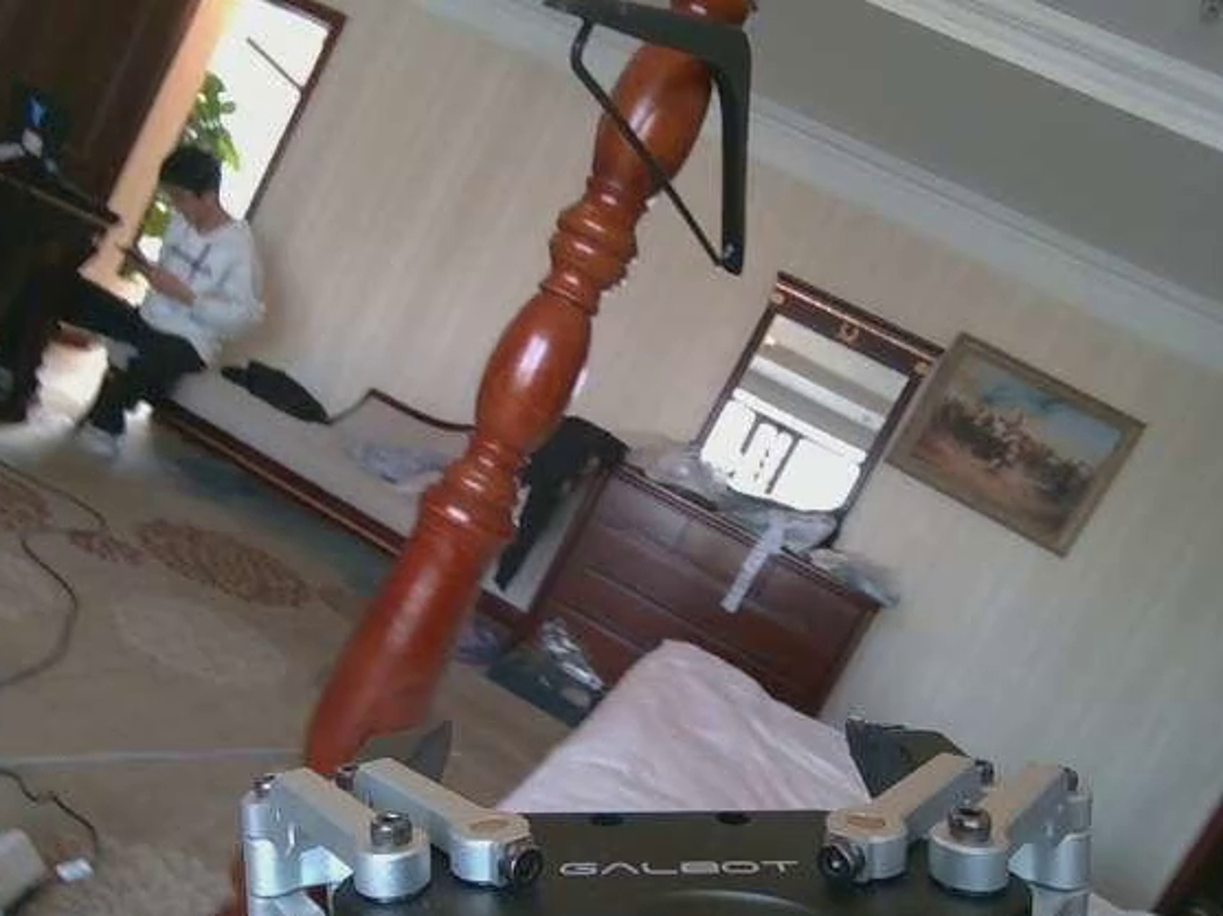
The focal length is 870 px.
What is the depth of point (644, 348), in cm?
378.1
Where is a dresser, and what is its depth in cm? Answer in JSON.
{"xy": [653, 561], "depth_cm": 330.5}
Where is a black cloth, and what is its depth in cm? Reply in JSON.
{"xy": [580, 449], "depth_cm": 302.5}
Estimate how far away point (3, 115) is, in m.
3.70
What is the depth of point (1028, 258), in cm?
350.1
